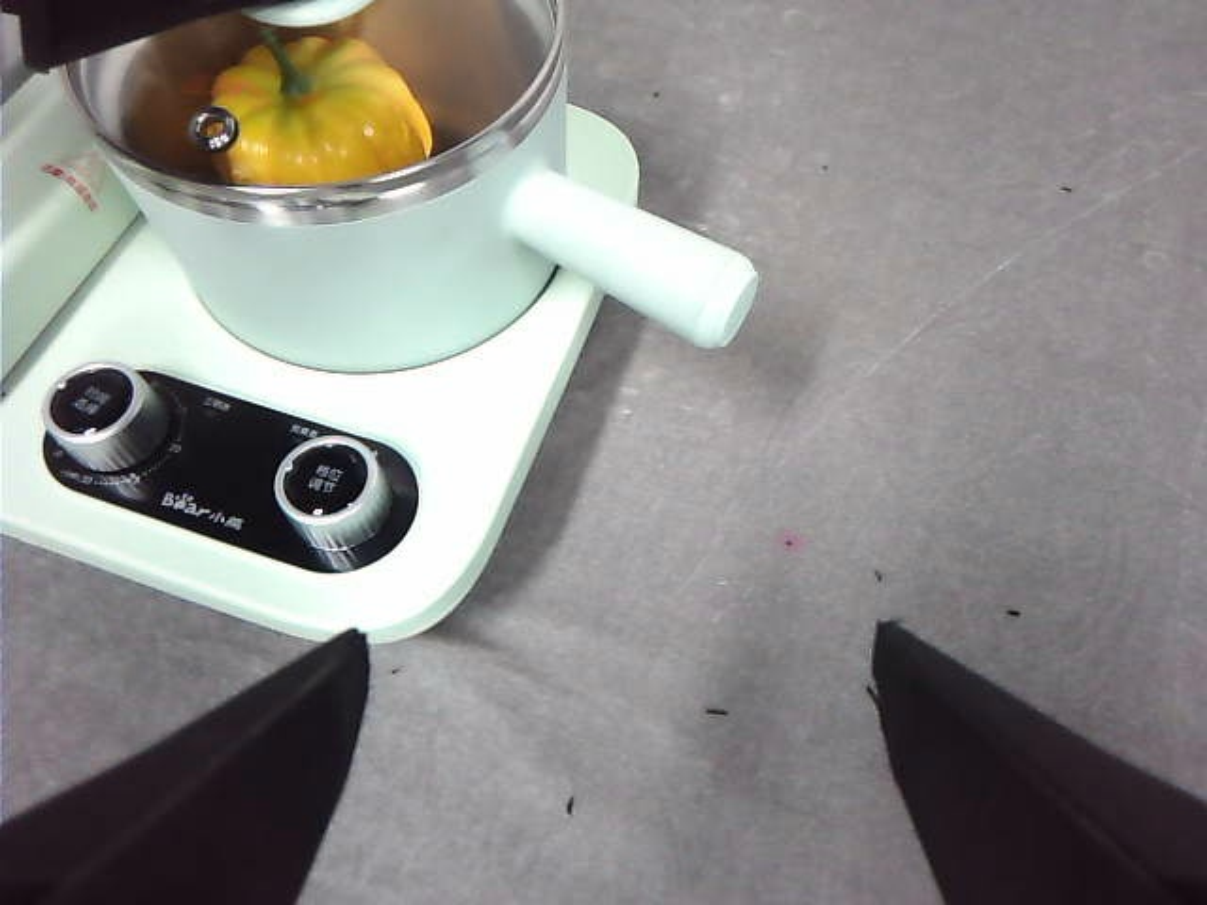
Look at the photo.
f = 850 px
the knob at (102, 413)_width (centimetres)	3.7
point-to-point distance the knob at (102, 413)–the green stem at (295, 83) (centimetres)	13.7
